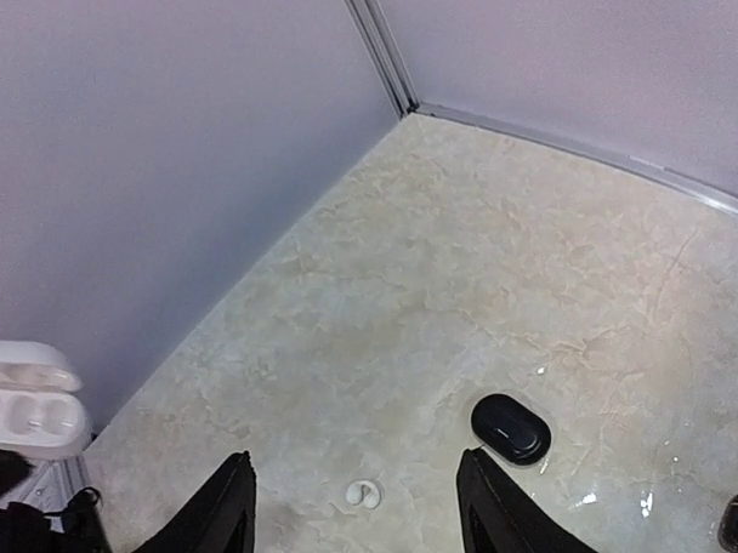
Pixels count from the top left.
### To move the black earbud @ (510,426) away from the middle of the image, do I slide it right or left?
right

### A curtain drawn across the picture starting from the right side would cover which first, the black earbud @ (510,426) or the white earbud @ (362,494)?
the black earbud

